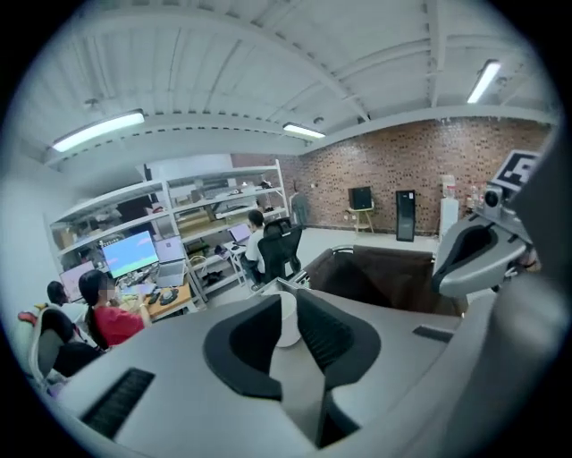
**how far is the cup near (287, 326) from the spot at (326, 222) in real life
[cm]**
roughly 417.2 cm

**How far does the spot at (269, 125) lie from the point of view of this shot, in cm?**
roughly 243.0 cm

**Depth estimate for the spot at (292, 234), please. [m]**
roughly 1.339 m

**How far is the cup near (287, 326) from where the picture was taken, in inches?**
roughly 8.7 in

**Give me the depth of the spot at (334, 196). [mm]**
roughly 3715 mm

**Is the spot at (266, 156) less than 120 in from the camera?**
no

